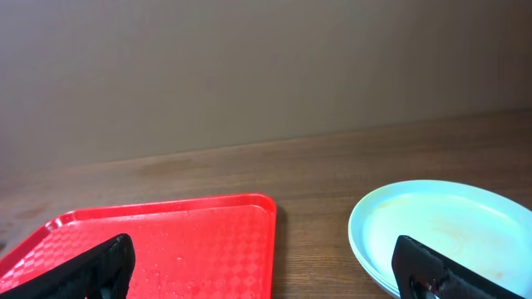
What's the along-axis gap between the gripper tips and the tray at <204, 237>? -> Roughly 0.216m.
How much left-right adjustment before the fingers are lined up with the tray at <204, 237>? -> 0.084m to the left.
